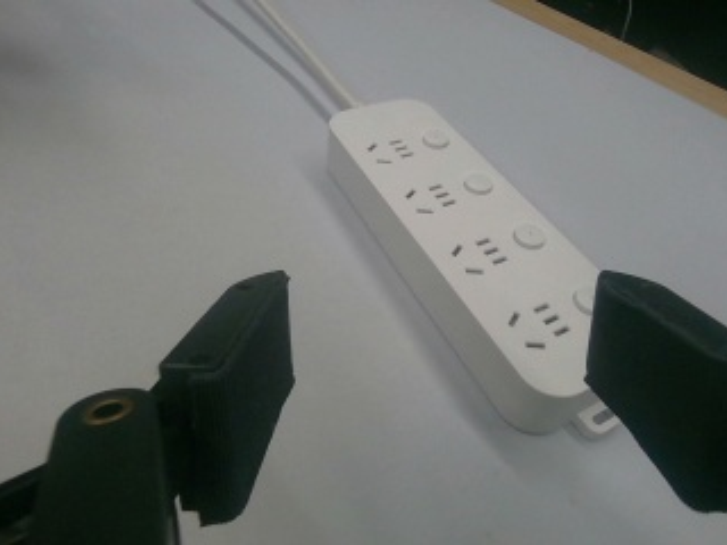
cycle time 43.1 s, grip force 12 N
Input: Give the depth of the spot at pixel (435, 55) relative to the camera.
Output: 0.417 m
Input: Which of these is closer to the viewer: the spot at pixel (512, 85) or the power strip at (473, 248)?
Output: the power strip at (473, 248)
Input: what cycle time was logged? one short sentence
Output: The logged cycle time was 43.1 s.
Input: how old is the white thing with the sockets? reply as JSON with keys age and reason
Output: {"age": null, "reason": "can't tell its age from a photo"}
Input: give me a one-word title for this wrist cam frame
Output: Workbench
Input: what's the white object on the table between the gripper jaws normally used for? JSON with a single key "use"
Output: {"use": "powering several electrical devices from one wall outlet"}
